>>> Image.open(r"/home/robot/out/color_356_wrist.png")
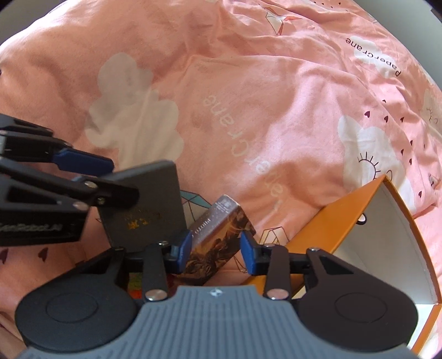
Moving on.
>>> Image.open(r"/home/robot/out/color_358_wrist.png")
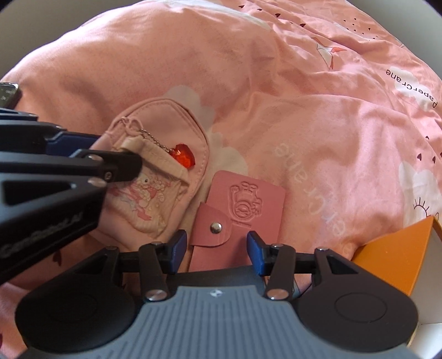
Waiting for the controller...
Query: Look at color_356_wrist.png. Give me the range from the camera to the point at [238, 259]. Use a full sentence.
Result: Relative to the camera, the point at [238, 259] sits at a depth of 0.207 m.
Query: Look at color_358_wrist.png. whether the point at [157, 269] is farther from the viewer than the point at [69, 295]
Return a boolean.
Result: true
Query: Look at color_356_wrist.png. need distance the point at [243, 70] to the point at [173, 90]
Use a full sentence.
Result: The Euclidean distance from the point at [243, 70] to the point at [173, 90] measures 0.100 m.
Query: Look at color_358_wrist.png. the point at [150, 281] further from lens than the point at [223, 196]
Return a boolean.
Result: false
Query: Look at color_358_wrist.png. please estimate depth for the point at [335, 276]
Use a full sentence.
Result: The estimated depth of the point at [335, 276] from the camera is 0.058 m.
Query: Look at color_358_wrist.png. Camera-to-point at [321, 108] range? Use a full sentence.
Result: The point at [321, 108] lies at roughly 0.201 m from the camera.
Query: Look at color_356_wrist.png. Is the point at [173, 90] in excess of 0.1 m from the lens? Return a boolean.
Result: true
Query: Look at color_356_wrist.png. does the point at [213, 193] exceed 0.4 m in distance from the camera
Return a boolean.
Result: false
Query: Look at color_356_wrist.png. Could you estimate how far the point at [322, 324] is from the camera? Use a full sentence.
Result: Relative to the camera, the point at [322, 324] sits at a depth of 0.038 m.
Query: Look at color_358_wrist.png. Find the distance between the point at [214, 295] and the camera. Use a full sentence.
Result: The distance from the camera to the point at [214, 295] is 0.055 m.
